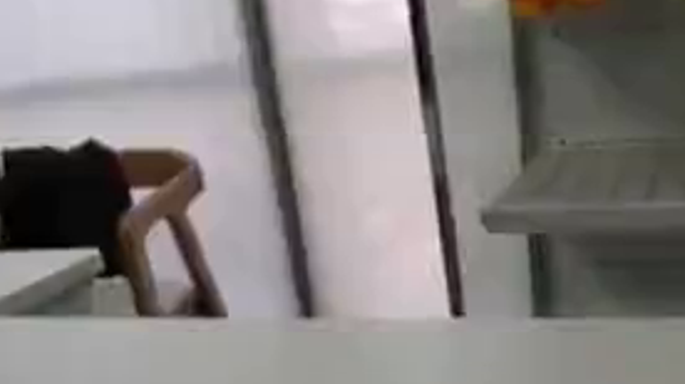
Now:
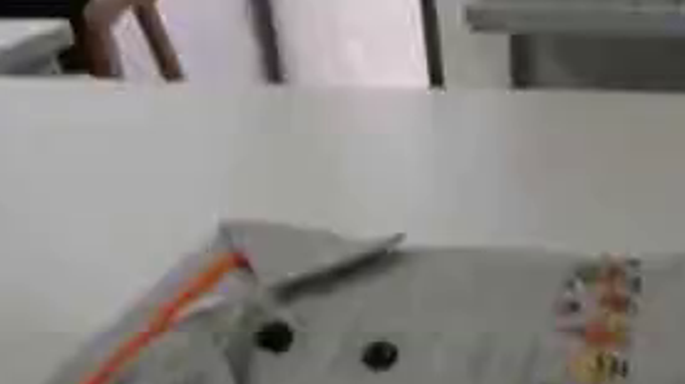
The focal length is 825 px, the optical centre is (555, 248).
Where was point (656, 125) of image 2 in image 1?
[670, 354]
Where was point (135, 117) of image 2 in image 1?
[154, 362]
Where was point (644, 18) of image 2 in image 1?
[656, 213]
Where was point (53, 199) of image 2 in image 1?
out of view
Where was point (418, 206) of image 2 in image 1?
out of view
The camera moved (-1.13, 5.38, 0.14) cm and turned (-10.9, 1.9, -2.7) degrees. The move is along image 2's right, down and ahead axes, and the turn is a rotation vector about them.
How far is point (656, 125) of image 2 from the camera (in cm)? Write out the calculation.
In image 1: (670, 354)
Lens distortion: small
Corrected for the turn = (670, 354) rotated by (10.9, -1.9, 2.7) degrees = (640, 201)
Shift in y = 201 - 125 = 76 px
Pixels from centre = 201 - 248 = -47 px
Depth = (focal length * move down - pixels from centre * move ahead) / shift = (825 * 5.38 - (-47) * 0.14) / 76 = (4438.5 - (-6.58)) / 76 = 4445.08 / 76 = 58.5 cm
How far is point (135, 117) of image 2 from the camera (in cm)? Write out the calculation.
In image 1: (154, 362)
Lens distortion: small
Corrected for the turn = (154, 362) rotated by (10.9, -1.9, 2.7) degrees = (121, 185)
Shift in y = 185 - 117 = 68 px
Pixels from centre = 185 - 248 = -63 px
Depth = (focal length * move down - pixels from centre * move ahead) / shift = (825 * 5.38 - (-63) * 0.14) / 68 = (4438.5 - (-8.82)) / 68 = 4447.32 / 68 = 65.4 cm
